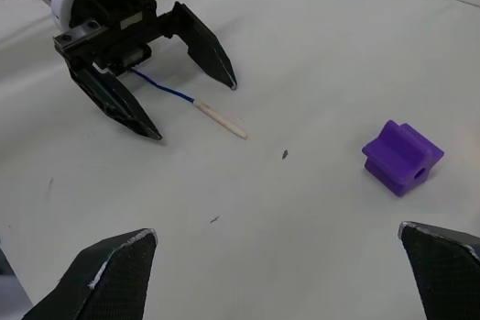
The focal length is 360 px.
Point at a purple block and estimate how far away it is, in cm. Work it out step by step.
Pixel: (402, 158)
Edges: (378, 137), (426, 179)
Size in pixels = √((426 - 378)² + (179 - 137)²) = 64 px
Actual size ≈ 3.5 cm
Depth = focal length · actual size / size in pixels = 360 · 3.5 / 64 = 19.7 cm
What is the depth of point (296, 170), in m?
0.219
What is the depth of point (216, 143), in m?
0.242
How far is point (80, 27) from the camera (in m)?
0.230
